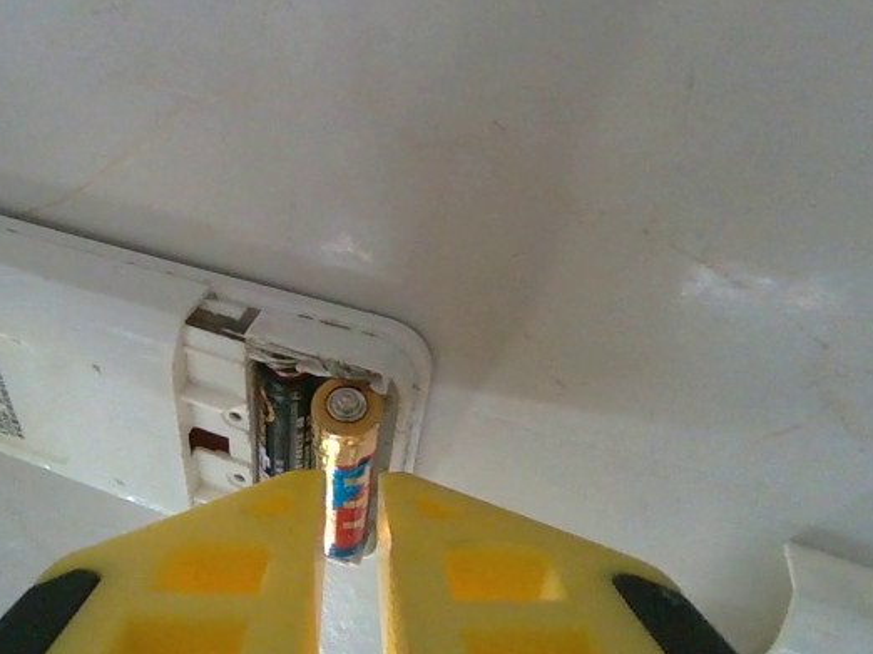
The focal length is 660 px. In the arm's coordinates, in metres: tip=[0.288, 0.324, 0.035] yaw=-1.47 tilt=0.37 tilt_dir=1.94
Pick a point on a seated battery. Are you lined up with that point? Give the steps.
Seated battery: pixel (286, 430)
Going straight down, the gripper lands at: (372, 460)
Gap right in the image ≈ -0.014 m
Gap up in the image ≈ 0.001 m
Image right, in the arm's axes = (cos(yaw), sin(yaw)) = (cos(-1.47), sin(-1.47)) = (0.101, -0.995)
Image up, in the arm's axes = (-sin(yaw), cos(yaw)) = (0.995, 0.101)
Move = gap right × image right + gap up × image up = -0.014 × (0.101, -0.995) + 0.001 × (0.995, 0.101) = (0.000, 0.014) m
New position = tip + move = (0.288, 0.324) + (0.000, 0.014) = (0.288, 0.338) m
Length of the move = √(0.000² + 0.014²) = 0.014 m
Lined up (within 0.02 m)? 0.014 < 0.02, so yes
